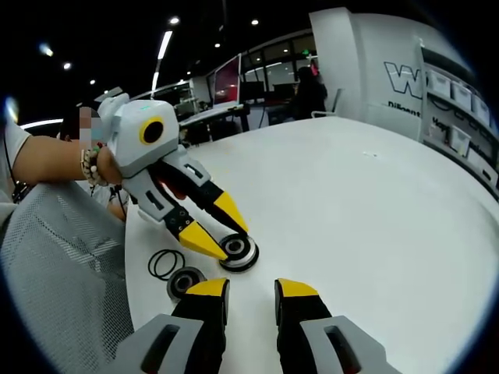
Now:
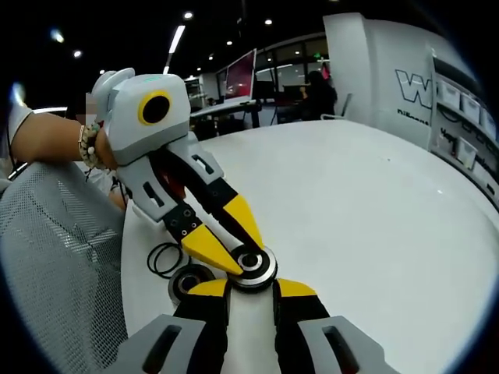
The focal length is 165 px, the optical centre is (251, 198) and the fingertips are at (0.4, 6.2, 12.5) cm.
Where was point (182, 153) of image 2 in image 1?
[175, 163]
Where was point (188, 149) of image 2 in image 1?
[179, 160]
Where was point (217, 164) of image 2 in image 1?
[204, 170]
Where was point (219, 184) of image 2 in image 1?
[208, 185]
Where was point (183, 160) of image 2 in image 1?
[177, 168]
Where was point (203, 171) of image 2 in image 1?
[194, 175]
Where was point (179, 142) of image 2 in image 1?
[172, 154]
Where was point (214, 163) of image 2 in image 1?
[202, 169]
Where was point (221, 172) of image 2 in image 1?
[208, 176]
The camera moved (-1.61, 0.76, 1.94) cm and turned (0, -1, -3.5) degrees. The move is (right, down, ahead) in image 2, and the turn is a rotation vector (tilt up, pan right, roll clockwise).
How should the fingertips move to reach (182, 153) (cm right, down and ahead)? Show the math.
Match in image 1: (175, 163)
Lens distortion: small
With the camera's turn undone = (175, 163) rotated by (0, 1, 3.5) degrees = (181, 159)
Parallax in y = 159 − 153 = 6 px, too small to triangulate
Estimated depth ≈ 13.8 cm
Right of the camera ≈ -6.3 cm
Down from the camera ≈ -4.2 cm
Offset = (right, down, depth) − fingertips = (-6.3, -4.2, 13.8) − (0.4, 6.2, 12.5) = (-6.7, -10.4, 1.3) cm
Between the fingers? no
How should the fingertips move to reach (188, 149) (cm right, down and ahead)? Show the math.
Match in image 1: (179, 160)
Lens distortion: small
With the camera's turn undone = (179, 160) rotated by (0, 1, 3.5) degrees = (185, 156)
Parallax in y = 156 − 149 = 7 px, too small to triangulate
Estimated depth ≈ 14.1 cm
Right of the camera ≈ -5.9 cm
Down from the camera ≈ -4.6 cm
Offset = (right, down, depth) − fingertips = (-5.9, -4.6, 14.1) − (0.4, 6.2, 12.5) = (-6.3, -10.8, 1.6) cm
Between the fingers? no
